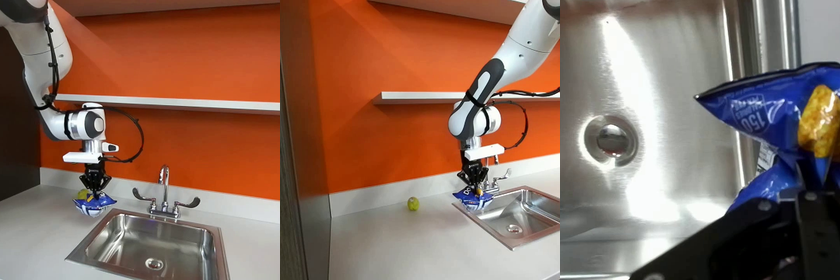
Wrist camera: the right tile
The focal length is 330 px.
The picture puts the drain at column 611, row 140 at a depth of 447 mm.
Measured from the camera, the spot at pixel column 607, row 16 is 397 mm away.
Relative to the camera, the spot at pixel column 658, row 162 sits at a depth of 436 mm.
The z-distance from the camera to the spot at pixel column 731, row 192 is 415 mm.
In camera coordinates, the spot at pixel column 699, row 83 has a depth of 389 mm.
